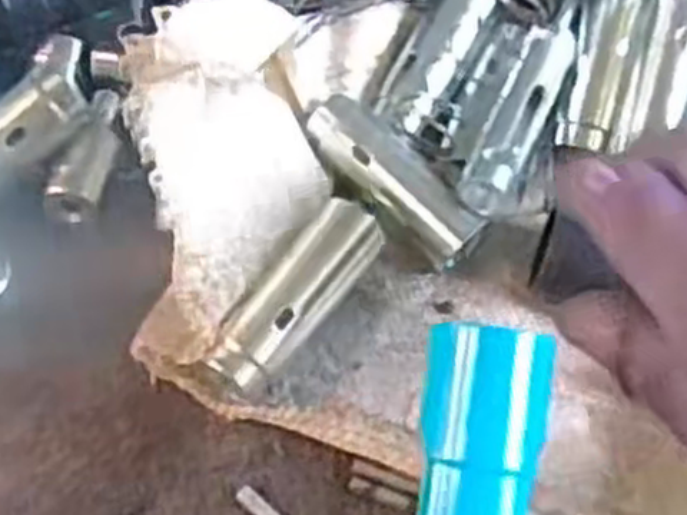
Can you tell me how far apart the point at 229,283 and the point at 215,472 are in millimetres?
58

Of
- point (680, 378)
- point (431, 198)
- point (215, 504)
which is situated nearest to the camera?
point (680, 378)

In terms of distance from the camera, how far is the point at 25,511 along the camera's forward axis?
331 millimetres

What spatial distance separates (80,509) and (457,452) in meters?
0.134

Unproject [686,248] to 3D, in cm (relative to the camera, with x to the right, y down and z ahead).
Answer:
(7.9, -0.2, 25.7)

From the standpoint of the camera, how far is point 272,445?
0.344 meters

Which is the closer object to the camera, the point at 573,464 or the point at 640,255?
the point at 640,255

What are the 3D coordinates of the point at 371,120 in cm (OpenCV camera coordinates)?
(1.0, -4.8, 38.5)

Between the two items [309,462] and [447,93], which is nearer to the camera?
[309,462]

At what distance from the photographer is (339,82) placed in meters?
0.400

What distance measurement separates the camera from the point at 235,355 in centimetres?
33.7

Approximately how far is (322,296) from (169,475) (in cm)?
7.2

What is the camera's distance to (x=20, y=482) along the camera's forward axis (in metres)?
0.332

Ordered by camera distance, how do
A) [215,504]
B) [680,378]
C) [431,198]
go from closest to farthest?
[680,378] < [215,504] < [431,198]

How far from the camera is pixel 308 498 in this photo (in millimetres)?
338

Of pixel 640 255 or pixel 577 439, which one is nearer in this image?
pixel 640 255

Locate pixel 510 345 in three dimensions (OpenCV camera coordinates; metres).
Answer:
(0.039, 0.020, 0.259)

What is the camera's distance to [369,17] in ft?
1.324

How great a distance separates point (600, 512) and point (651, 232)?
104 mm

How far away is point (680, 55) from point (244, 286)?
0.173 m

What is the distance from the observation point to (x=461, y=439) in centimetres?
25.6

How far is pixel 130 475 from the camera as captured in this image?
0.340 metres

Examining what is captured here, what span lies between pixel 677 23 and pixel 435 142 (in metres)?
0.095
